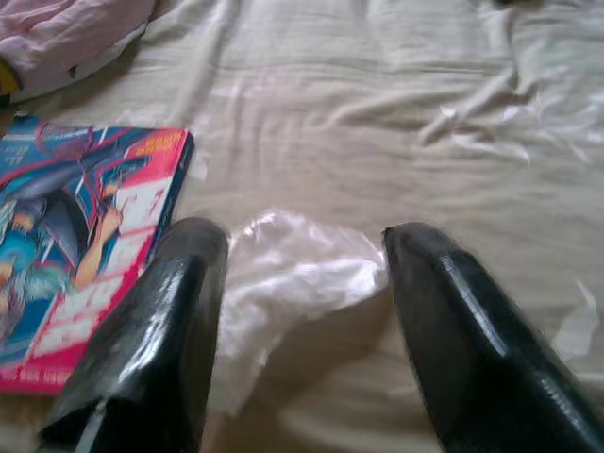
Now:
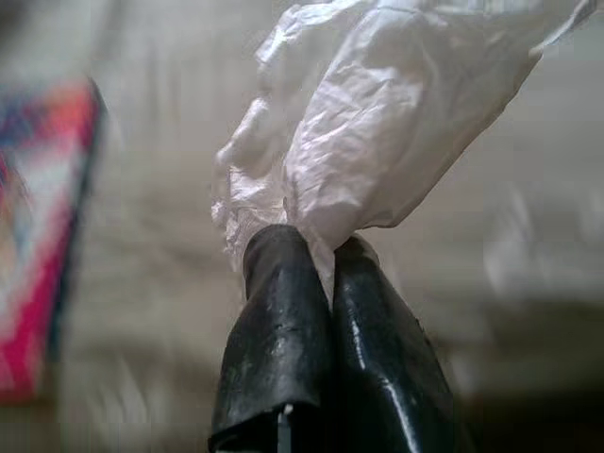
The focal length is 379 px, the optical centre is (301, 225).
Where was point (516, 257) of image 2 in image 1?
[565, 361]
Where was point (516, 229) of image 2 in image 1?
[567, 334]
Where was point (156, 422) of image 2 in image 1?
out of view
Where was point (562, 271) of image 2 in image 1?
out of view
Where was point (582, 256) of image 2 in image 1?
out of view
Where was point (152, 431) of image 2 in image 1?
out of view
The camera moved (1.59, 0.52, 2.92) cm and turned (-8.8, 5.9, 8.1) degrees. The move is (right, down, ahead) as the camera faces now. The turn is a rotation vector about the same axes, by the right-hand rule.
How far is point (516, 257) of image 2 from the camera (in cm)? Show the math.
In image 1: (565, 361)
Lens distortion: small
Corrected for the turn = (565, 361) rotated by (8.8, -5.9, -8.1) degrees = (514, 260)
Parallax in y = 260 - 257 = 3 px, too small to triangulate
Estimated depth ≈ 23.6 cm
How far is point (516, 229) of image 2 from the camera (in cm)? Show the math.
In image 1: (567, 334)
Lens distortion: small
Corrected for the turn = (567, 334) rotated by (8.8, -5.9, -8.1) degrees = (515, 236)
Parallax in y = 236 - 229 = 7 px, too small to triangulate
Estimated depth ≈ 24.2 cm
